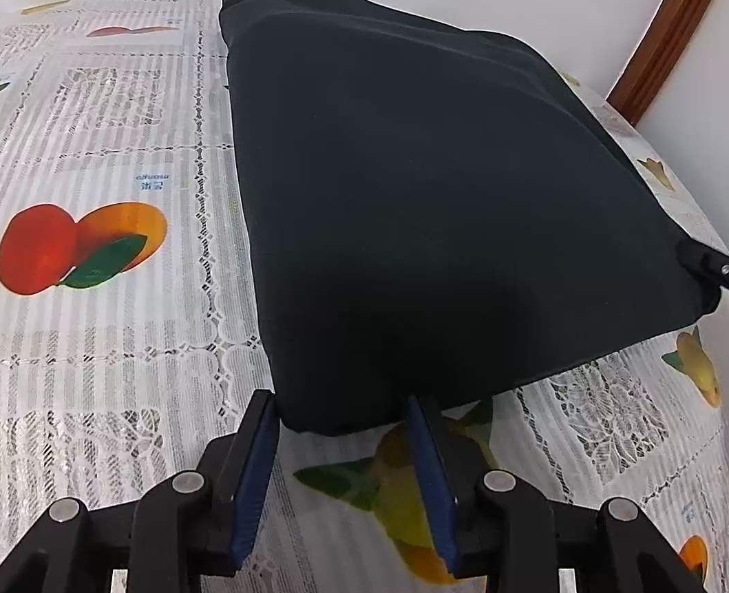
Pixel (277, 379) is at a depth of 4.6 in.
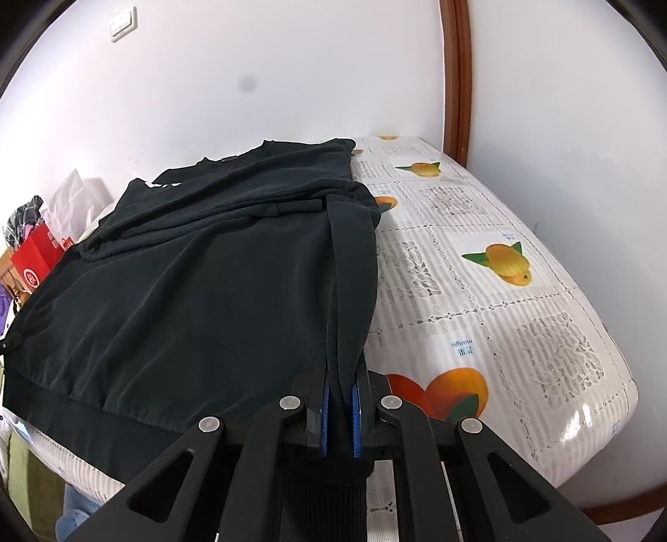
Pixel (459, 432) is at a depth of 2.3 in.
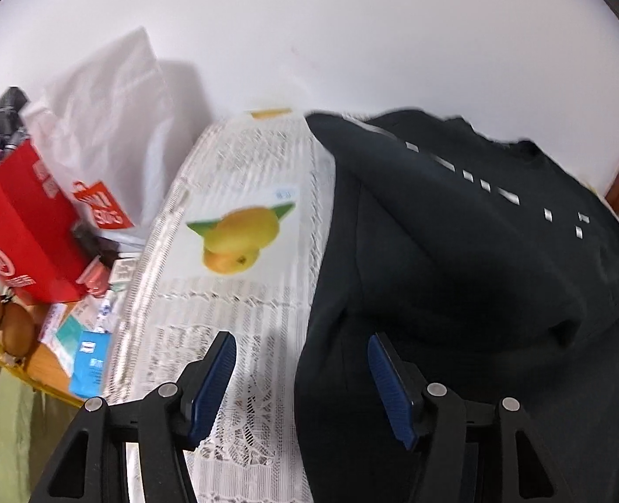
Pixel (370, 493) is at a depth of 3.4 in.
